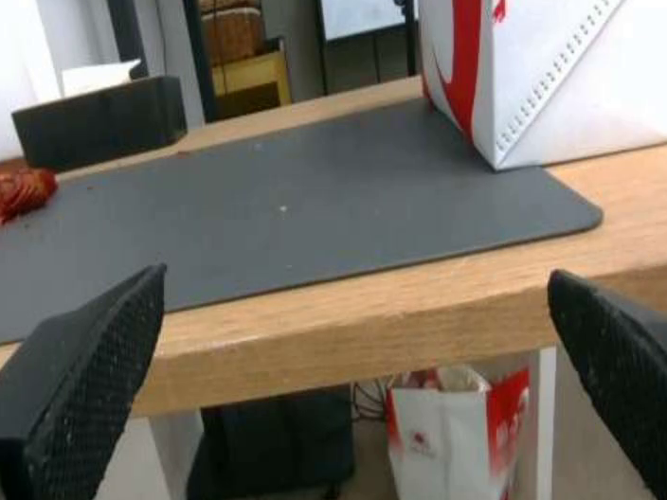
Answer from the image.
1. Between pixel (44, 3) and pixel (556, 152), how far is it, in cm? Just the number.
88.0
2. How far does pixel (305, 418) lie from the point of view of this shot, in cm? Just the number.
130.6
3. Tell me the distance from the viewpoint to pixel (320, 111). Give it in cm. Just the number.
68.0
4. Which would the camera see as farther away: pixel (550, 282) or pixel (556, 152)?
pixel (556, 152)
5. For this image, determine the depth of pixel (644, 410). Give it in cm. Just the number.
9.0
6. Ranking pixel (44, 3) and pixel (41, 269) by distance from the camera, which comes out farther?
pixel (44, 3)
